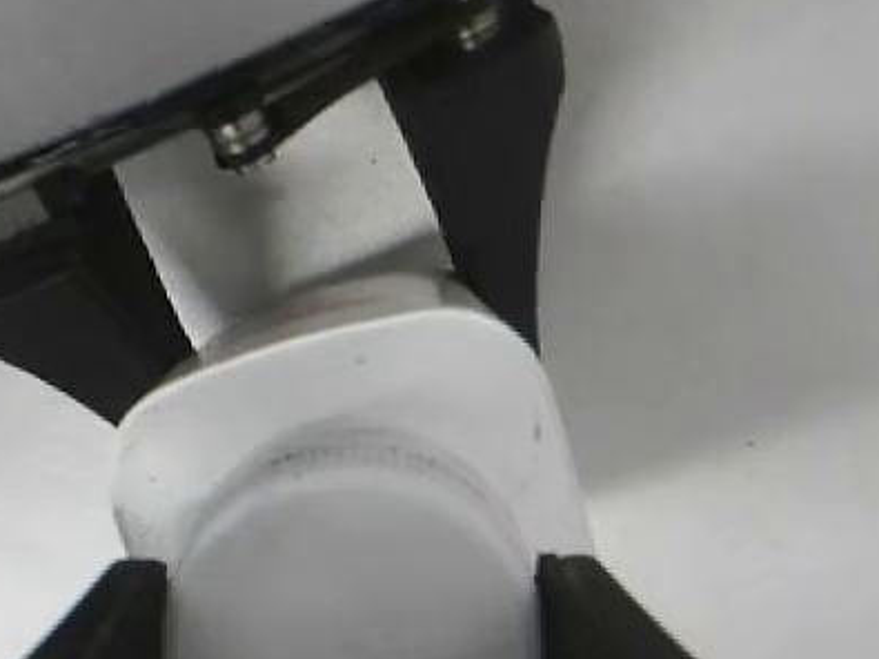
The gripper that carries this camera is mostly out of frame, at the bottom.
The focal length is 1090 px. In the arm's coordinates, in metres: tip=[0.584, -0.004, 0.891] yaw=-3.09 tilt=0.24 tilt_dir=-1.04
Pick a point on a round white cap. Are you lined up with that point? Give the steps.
Round white cap: at (350, 637)
Where the gripper would land: (354, 638)
Gap right in the image ≈ 0.001 m
Gap up in the image ≈ 0.007 m
Image right, in the arm's axes = (cos(yaw), sin(yaw)) = (cos(-3.09), sin(-3.09)) = (-0.999, -0.052)
Image up, in the arm's axes = (-sin(yaw), cos(yaw)) = (0.052, -0.999)
Move = gap right · image right + gap up · image up = 0.001 · (-0.999, -0.052) + 0.007 · (0.052, -0.999) = (-0.001, -0.007) m
Target = tip + move = (0.584, -0.004) + (-0.001, -0.007) = (0.583, -0.011) m
Distance to move = √((-0.001)² + (-0.007)²) = 0.007 m
Lined up (within 0.02 m)? 0.007 < 0.02, so yes
